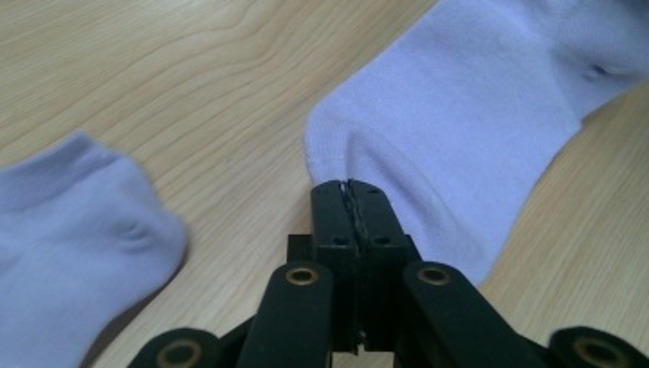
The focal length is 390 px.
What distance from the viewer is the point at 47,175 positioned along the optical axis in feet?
0.48

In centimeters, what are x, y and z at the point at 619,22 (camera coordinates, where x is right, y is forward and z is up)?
(12.1, 16.9, 6.7)

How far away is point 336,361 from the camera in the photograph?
0.14 m

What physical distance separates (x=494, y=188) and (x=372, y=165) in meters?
0.06

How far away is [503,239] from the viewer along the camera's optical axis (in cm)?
16.9

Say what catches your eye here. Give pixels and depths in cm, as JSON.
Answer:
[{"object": "held sock", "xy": [471, 110], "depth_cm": 18.0}, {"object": "loose sock", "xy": [29, 246], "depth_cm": 13.7}]

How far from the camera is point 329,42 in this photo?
0.692 feet

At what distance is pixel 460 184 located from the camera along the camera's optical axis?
0.560 feet

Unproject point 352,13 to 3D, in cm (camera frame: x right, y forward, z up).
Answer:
(1.5, 22.3, 9.6)

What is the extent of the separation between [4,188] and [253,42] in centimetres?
12.9

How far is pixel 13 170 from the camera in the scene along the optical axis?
143mm

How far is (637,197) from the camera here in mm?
193

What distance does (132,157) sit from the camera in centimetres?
16.5

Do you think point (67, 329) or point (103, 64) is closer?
point (67, 329)

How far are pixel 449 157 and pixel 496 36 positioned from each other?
0.06m

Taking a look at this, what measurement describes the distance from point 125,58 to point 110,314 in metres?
0.12

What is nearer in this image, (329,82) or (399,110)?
(399,110)
